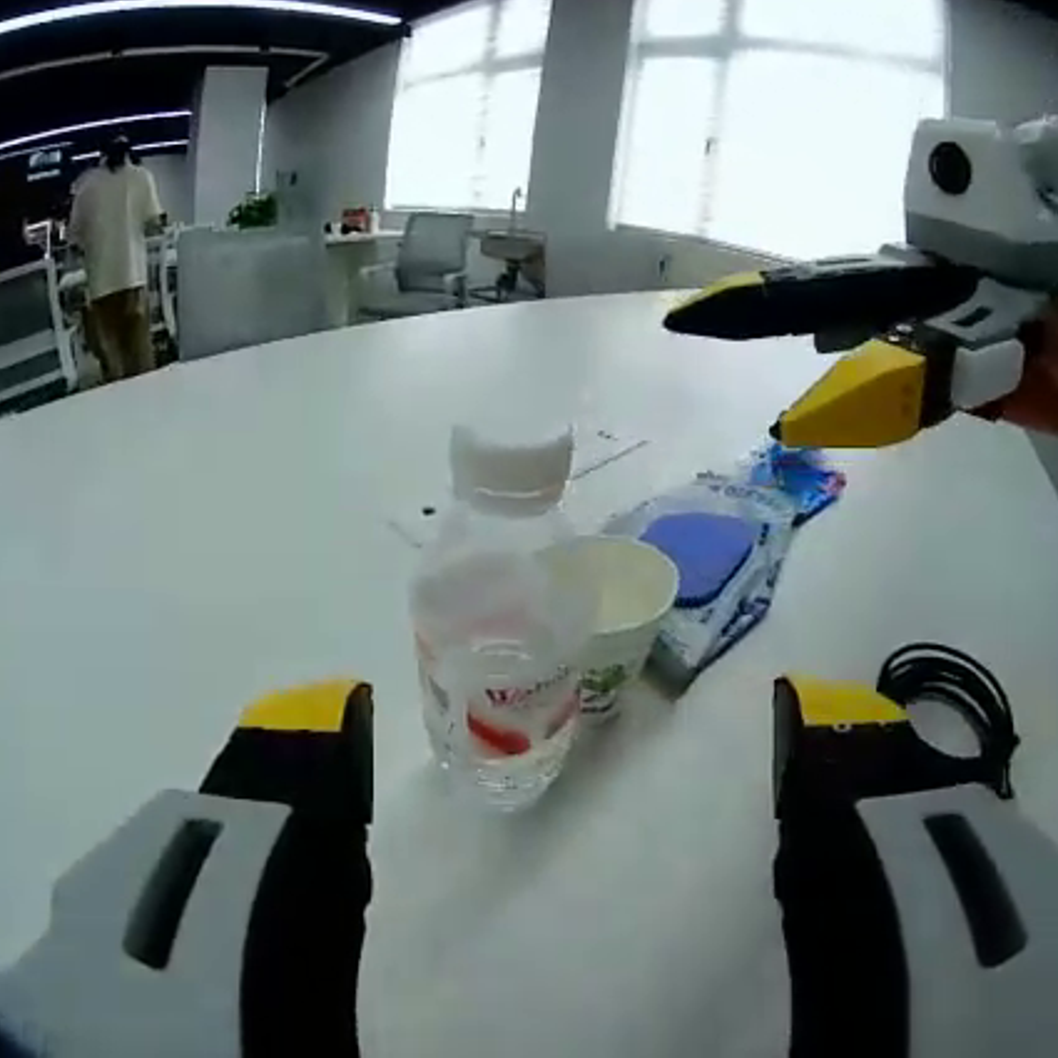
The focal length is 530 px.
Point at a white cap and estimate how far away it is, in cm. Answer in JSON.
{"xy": [511, 471], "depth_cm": 12.7}
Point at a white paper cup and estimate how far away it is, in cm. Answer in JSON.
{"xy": [633, 578], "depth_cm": 23.7}
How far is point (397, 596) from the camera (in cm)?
31.1
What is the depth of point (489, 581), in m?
0.13
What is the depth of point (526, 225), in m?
3.11
